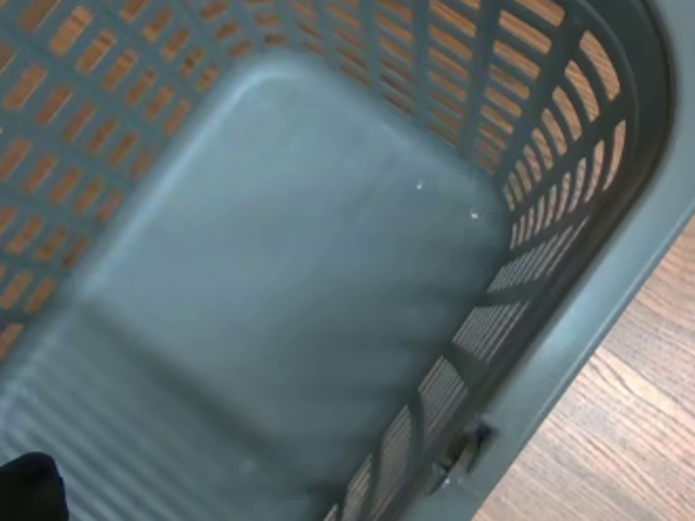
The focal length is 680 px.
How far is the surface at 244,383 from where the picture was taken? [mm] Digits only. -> 462
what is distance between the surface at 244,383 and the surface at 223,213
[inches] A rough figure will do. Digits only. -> 5
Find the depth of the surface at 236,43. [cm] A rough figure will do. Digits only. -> 46
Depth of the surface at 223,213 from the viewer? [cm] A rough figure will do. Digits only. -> 48
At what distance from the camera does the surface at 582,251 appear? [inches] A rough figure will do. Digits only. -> 8
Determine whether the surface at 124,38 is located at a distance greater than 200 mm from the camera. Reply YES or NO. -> YES
